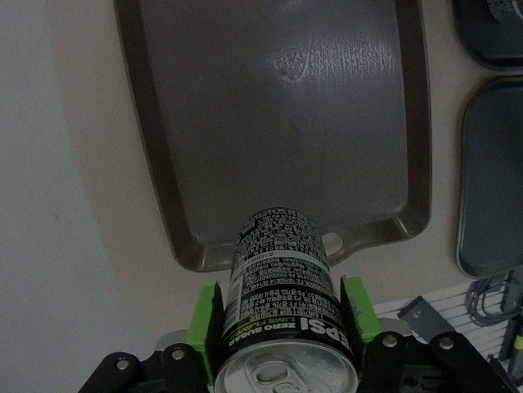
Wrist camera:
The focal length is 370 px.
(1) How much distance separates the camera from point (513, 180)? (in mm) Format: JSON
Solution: {"answer_mm": 396}
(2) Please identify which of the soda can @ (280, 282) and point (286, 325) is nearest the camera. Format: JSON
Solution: {"answer": "point (286, 325)"}
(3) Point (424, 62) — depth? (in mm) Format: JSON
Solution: {"answer_mm": 318}
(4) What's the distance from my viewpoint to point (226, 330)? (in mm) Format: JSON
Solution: {"answer_mm": 120}
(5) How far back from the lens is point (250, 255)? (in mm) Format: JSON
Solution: {"answer_mm": 156}
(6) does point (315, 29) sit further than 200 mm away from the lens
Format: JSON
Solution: {"answer": true}
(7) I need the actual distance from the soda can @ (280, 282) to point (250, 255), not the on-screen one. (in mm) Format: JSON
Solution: {"answer_mm": 28}
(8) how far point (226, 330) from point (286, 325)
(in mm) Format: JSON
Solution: {"answer_mm": 23}
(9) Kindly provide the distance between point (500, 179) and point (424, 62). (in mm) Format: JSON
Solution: {"answer_mm": 193}
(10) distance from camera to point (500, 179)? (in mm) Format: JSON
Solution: {"answer_mm": 396}
